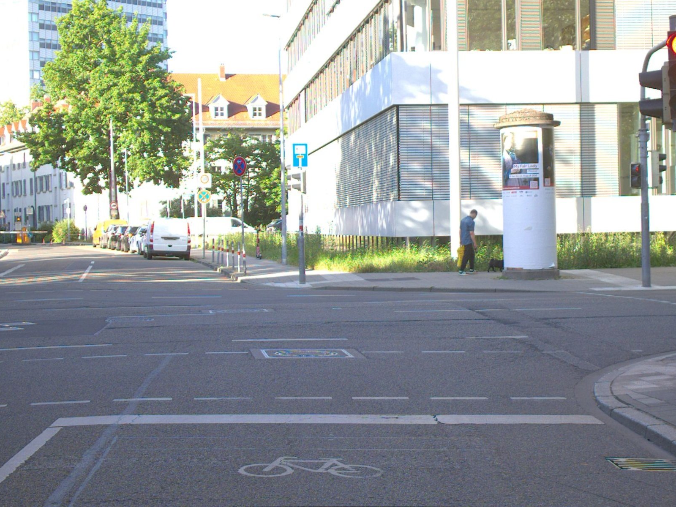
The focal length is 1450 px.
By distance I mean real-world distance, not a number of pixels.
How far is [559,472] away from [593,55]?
39.6 meters

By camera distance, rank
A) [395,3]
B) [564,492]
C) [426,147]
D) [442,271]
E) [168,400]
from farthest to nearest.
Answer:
[395,3] → [426,147] → [442,271] → [168,400] → [564,492]

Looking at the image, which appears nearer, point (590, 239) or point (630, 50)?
point (590, 239)

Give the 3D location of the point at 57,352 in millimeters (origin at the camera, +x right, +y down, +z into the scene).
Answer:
(-3414, 1191, 17662)

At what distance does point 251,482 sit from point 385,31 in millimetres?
45646

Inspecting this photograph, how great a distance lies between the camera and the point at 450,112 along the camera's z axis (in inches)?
1856

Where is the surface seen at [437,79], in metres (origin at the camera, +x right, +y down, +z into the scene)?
(3.21, -5.62, 46.93)

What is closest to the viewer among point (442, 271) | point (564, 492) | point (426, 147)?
point (564, 492)

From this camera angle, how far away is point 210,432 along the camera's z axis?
35.3 feet

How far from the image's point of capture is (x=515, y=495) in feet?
27.5

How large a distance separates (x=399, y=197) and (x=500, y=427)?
3860cm

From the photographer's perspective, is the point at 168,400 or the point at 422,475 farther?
the point at 168,400

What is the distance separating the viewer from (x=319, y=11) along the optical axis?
255 ft

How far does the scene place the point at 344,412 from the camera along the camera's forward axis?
11.9 m

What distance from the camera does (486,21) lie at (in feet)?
171

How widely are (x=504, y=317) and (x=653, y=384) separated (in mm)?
8612

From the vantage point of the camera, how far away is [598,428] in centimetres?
1122

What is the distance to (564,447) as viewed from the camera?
10.2m

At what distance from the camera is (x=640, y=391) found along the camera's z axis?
1327 centimetres

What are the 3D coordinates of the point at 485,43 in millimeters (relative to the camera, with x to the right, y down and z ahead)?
(5282, -7472, 51874)

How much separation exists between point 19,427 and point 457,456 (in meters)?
3.58

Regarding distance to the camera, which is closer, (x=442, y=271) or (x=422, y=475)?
(x=422, y=475)

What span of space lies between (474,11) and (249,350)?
31856mm
